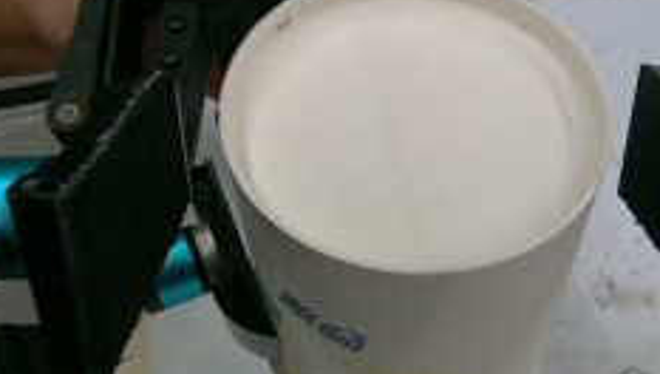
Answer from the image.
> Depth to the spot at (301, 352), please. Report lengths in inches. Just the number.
4.5
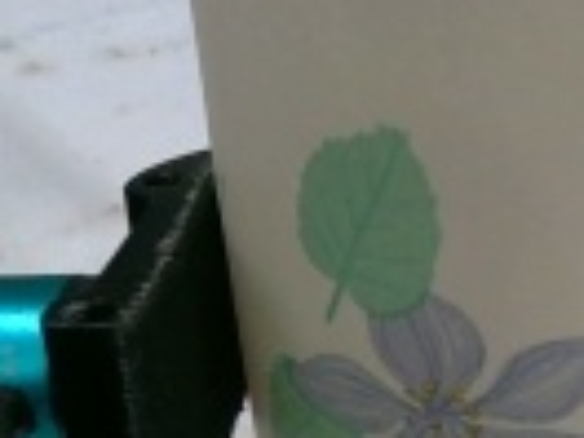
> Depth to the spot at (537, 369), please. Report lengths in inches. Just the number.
2.8
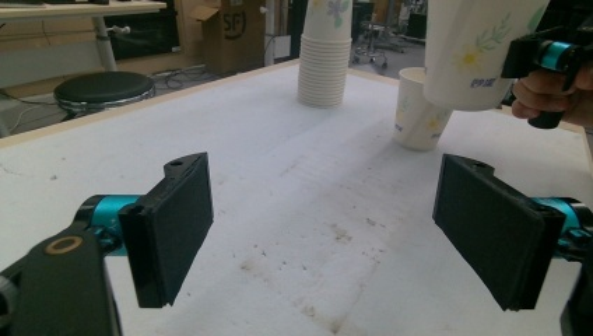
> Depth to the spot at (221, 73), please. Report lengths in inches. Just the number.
99.6
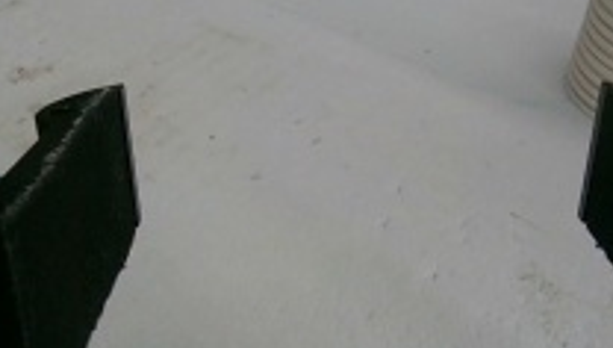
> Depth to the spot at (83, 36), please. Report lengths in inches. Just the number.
13.1
